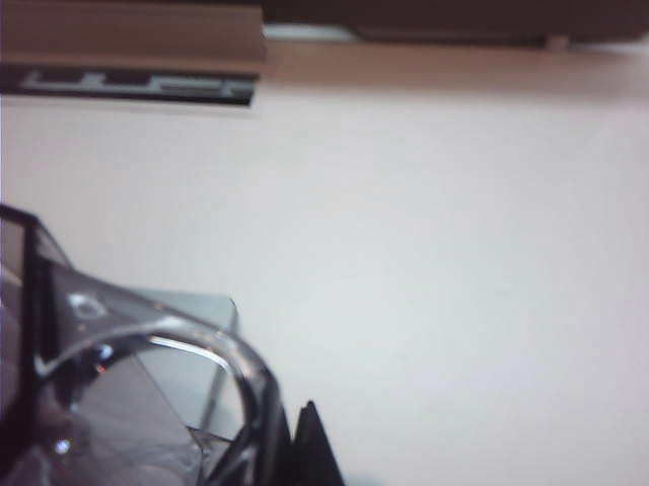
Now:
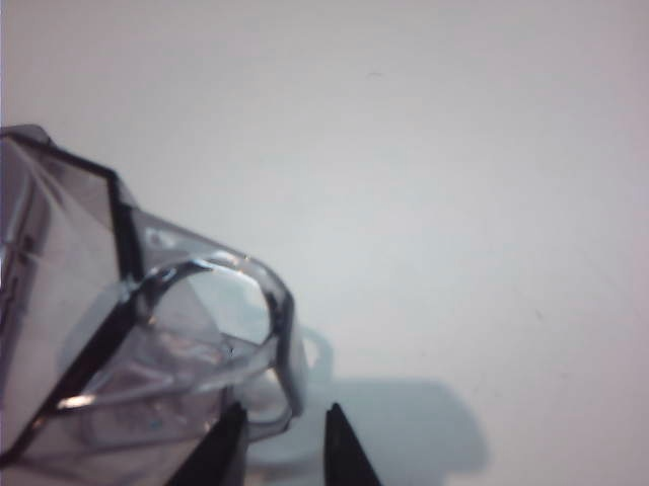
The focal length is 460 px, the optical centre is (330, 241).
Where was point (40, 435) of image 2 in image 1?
out of view
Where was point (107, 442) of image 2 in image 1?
out of view
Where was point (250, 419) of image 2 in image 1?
out of view
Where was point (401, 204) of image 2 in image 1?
[535, 433]
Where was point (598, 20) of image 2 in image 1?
out of view
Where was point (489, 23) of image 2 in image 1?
[602, 266]
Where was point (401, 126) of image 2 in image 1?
[531, 352]
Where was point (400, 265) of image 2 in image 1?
out of view
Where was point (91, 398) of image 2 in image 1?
out of view
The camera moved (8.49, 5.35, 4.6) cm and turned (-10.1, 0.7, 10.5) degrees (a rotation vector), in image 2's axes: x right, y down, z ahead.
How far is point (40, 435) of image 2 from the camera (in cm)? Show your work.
Match in image 1: out of view, so can't triangulate
Estimated depth: about 17.1 cm
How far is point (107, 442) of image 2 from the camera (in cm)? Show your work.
Match in image 1: out of view, so can't triangulate
Estimated depth: about 16.7 cm
